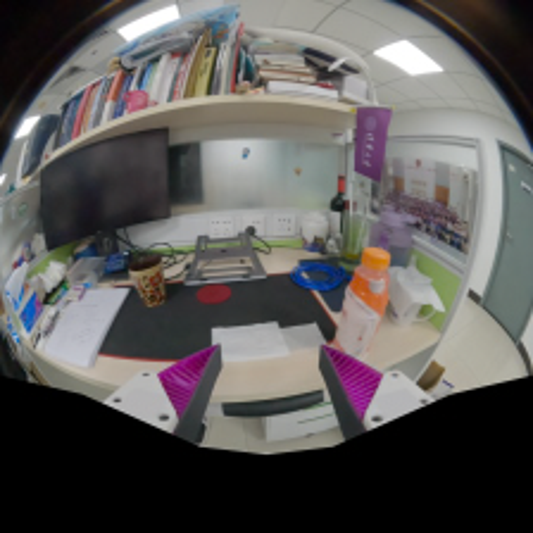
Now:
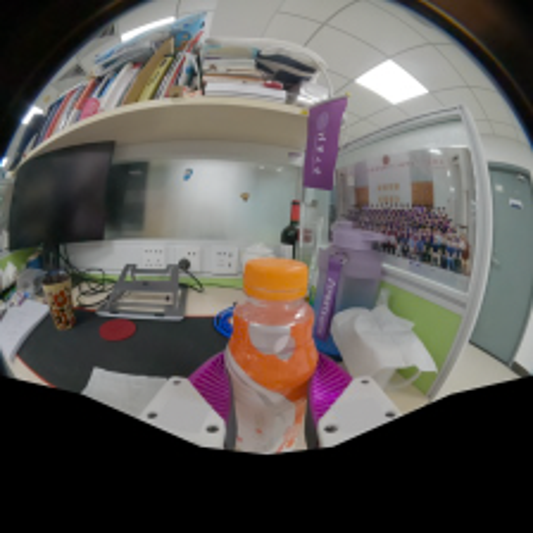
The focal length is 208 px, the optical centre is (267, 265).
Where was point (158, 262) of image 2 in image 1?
[227, 231]
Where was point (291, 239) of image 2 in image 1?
[339, 207]
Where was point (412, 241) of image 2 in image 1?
[433, 224]
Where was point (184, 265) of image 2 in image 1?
[251, 231]
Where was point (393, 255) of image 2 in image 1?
[420, 231]
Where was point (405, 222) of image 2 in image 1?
[429, 210]
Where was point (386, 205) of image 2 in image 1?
[416, 195]
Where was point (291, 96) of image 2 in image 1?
[338, 92]
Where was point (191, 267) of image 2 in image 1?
[257, 233]
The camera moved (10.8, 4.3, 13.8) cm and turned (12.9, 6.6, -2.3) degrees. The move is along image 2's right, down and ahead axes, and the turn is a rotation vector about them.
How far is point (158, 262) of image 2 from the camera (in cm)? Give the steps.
In image 1: (227, 231)
Lens distortion: too large to triangulate
Depth by eye ≈ 58.4 cm
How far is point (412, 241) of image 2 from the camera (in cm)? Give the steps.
In image 1: (433, 224)
Lens distortion: too large to triangulate
Depth by eye ≈ 25.9 cm
